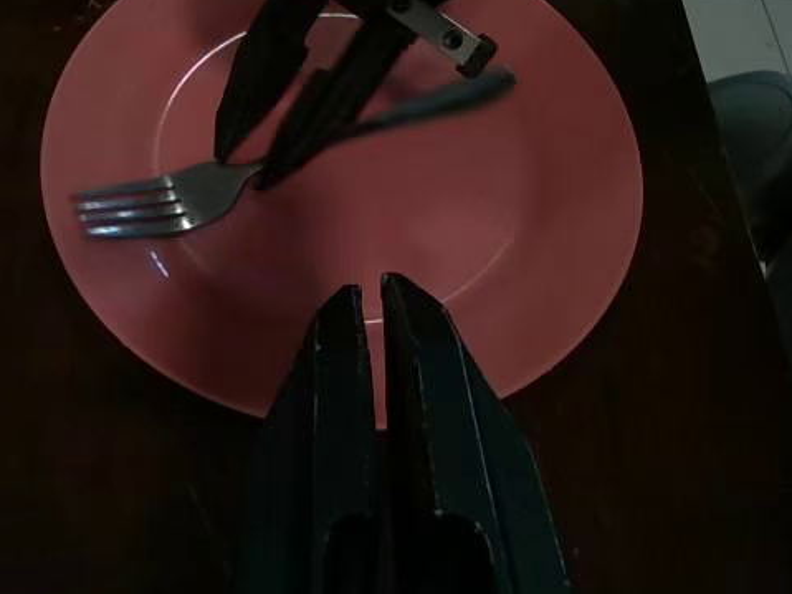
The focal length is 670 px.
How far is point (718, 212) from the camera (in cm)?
25.9
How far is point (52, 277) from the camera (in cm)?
23.1
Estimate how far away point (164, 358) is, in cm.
20.4
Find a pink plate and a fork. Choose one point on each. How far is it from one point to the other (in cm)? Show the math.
Pink plate: at (506, 204), depth ≈ 24.7 cm
Fork: at (172, 204), depth ≈ 23.4 cm
Difference in the image plane ≈ 12.0 cm
Depth difference = 24.7 - 23.4 = 1.3 cm
Total distance = √(difference in the image plane² + depth difference²) = √(12.0² + 1.3²) = 12.1 cm
